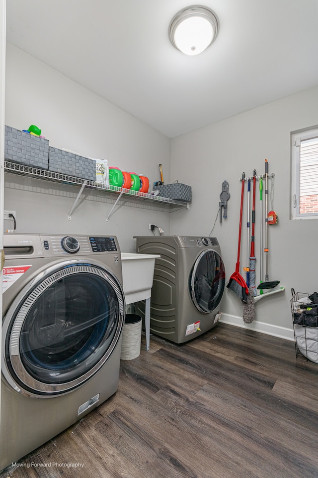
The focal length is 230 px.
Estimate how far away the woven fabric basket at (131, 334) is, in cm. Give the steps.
Edge pixels: (132, 313), (130, 360)
Actual size ~ 37.4 cm
Apparent size = sqrt((132 - 130)**2 + (360 - 313)**2) = 47 px
Depth = focal length * actual size / apparent size = 230 * 37.4 / 47 = 183.0 cm
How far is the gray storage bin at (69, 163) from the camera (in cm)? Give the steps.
Edge pixels: (48, 158), (95, 170)
Actual size ~ 35.9 cm
Apparent size = sqrt((95 - 48)**2 + (170 - 158)**2) = 49 px
Depth = focal length * actual size / apparent size = 230 * 35.9 / 49 = 168.5 cm
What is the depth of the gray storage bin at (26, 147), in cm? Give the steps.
Edge pixels: (4, 143), (48, 154)
Actual size ~ 28.9 cm
Apparent size = sqrt((48 - 4)**2 + (154 - 143)**2) = 45 px
Depth = focal length * actual size / apparent size = 230 * 28.9 / 45 = 147.7 cm
